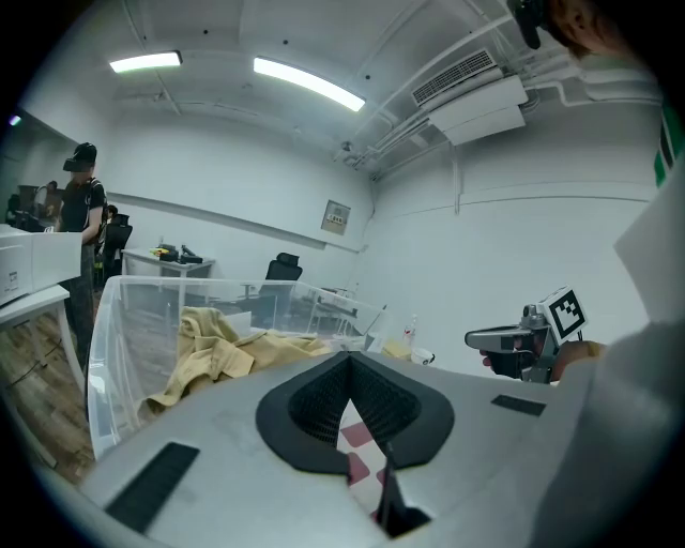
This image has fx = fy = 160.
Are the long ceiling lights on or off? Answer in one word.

On

Need the closer of the clothes at (230, 348) and the spot at (293, 179) to the camera.

the clothes at (230, 348)

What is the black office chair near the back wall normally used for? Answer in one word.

Sitting

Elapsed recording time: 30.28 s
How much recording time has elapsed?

The elapsed recording time is 30.28 s.

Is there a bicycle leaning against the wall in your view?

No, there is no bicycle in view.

Between the spot at (465, 157) and the spot at (387, 173), which is further from where the shot was taken?

the spot at (387, 173)

